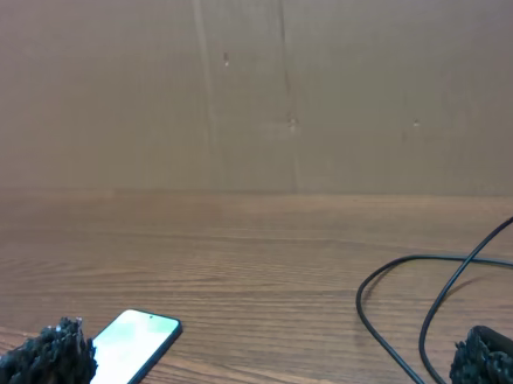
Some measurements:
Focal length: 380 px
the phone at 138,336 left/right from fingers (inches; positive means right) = -5
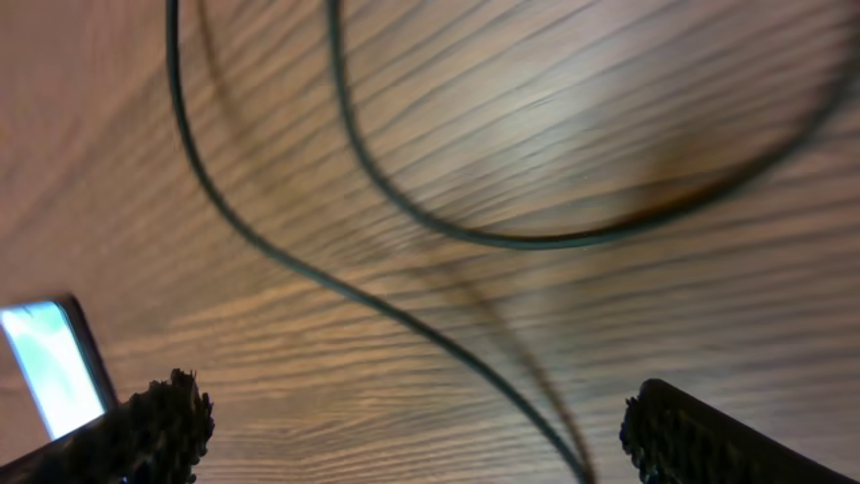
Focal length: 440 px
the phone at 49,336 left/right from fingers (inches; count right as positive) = -9
